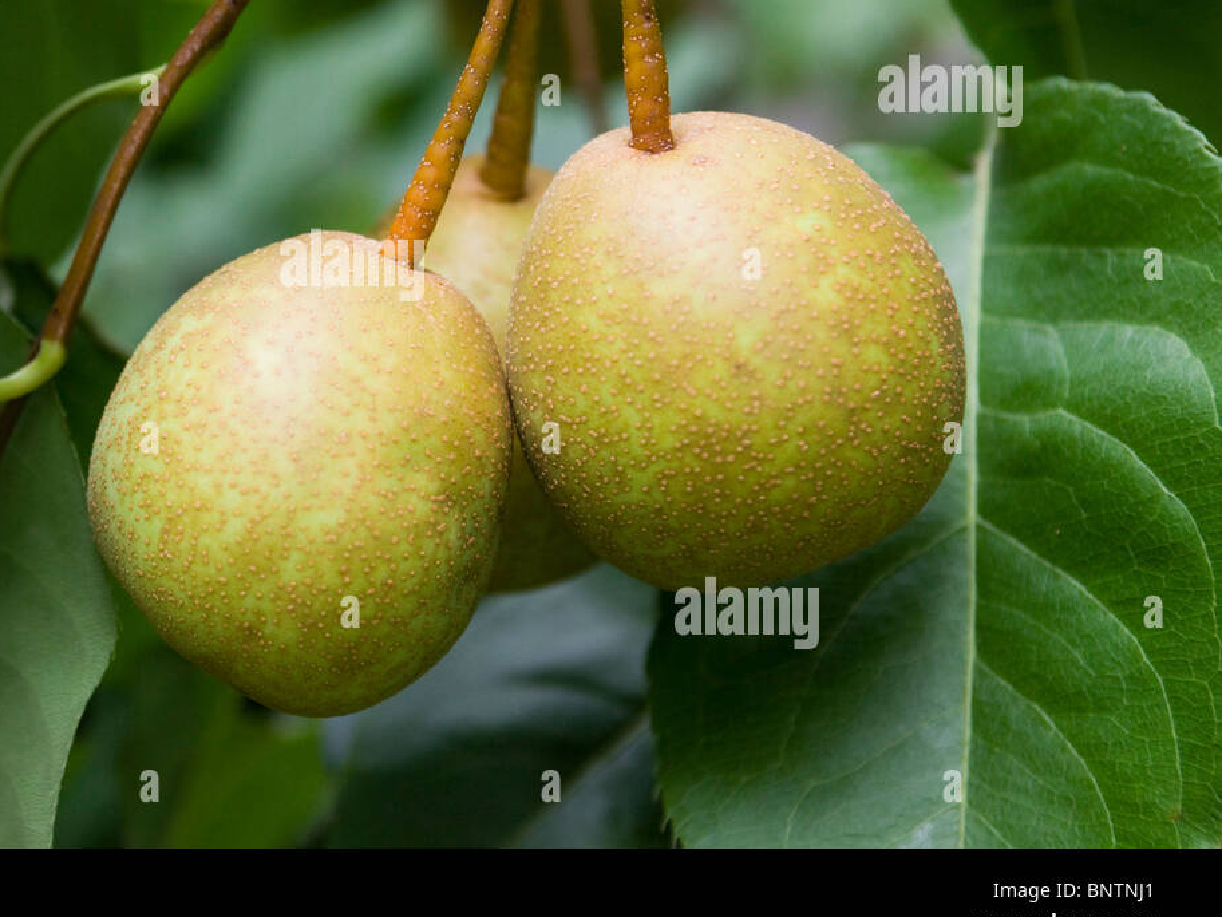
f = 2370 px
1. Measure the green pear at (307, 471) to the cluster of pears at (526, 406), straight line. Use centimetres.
2.9
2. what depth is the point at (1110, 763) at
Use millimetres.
269
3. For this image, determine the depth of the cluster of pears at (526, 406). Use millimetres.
261
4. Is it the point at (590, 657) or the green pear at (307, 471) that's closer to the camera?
green pear at (307, 471)
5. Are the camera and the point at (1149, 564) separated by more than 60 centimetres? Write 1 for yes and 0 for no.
0
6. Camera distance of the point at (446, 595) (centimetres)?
25.4
